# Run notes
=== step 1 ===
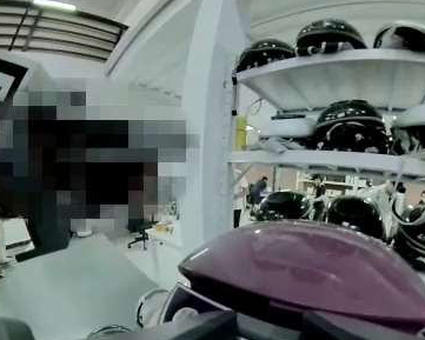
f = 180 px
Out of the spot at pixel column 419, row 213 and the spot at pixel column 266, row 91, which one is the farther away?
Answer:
The spot at pixel column 266, row 91.
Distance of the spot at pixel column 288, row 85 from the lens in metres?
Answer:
Around 0.90m.
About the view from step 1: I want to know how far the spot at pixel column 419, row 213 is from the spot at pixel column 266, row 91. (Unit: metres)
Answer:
Around 1.02m.
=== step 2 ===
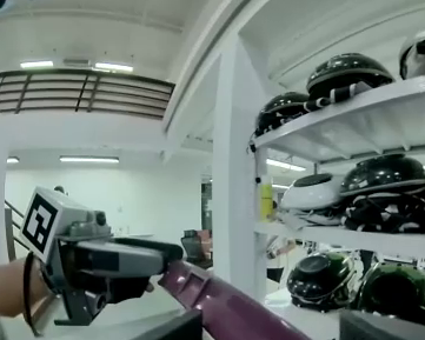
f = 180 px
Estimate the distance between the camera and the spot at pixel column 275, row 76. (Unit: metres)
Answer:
Around 1.72m.
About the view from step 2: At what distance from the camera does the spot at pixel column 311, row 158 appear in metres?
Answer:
Around 1.03m.
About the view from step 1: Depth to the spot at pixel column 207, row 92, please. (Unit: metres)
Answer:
Around 0.92m.
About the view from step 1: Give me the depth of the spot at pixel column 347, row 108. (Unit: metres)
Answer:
Around 0.55m.
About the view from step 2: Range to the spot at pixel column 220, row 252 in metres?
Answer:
Around 0.89m.
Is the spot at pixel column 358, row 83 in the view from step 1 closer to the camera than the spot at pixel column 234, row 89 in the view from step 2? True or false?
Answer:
True.
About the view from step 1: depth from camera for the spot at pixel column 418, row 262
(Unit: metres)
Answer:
Around 0.29m.
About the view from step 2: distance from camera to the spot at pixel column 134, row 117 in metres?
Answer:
Around 3.40m.
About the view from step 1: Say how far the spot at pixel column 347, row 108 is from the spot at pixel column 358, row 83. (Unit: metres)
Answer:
Around 0.30m.
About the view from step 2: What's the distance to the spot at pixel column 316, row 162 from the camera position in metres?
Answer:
Around 1.12m.
